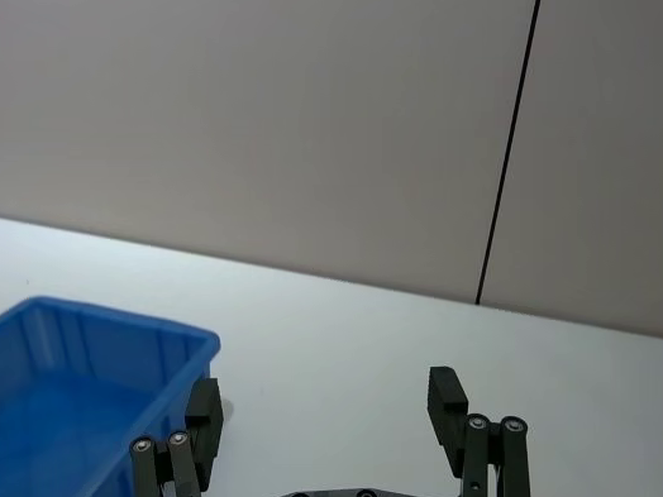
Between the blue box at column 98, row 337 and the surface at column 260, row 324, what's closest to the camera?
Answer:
Looks like the blue box at column 98, row 337.
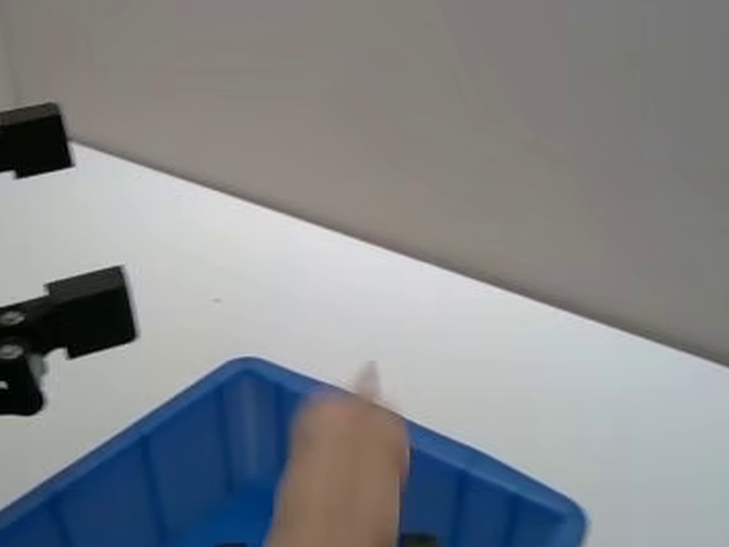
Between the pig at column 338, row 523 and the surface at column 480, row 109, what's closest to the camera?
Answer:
Looks like the pig at column 338, row 523.
